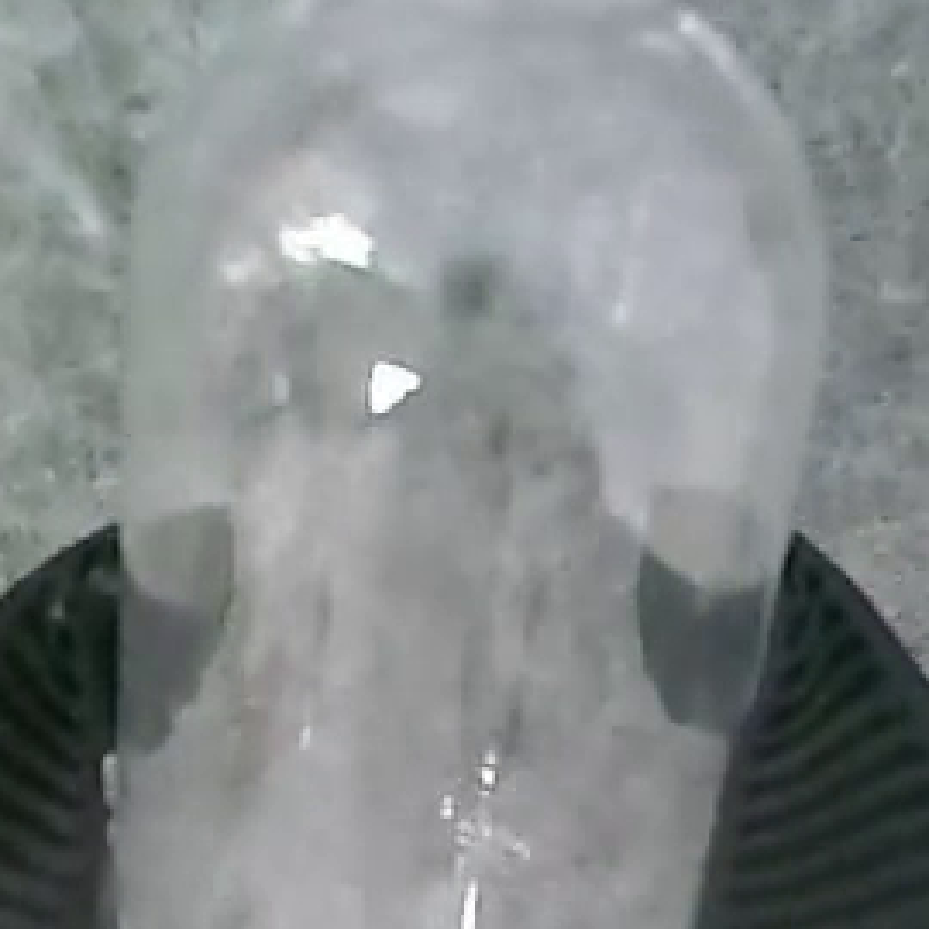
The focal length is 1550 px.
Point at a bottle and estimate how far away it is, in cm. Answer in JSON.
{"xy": [473, 332], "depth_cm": 12.0}
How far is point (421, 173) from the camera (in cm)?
11.8
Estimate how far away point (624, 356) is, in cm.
12.3
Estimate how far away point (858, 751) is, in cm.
10.1
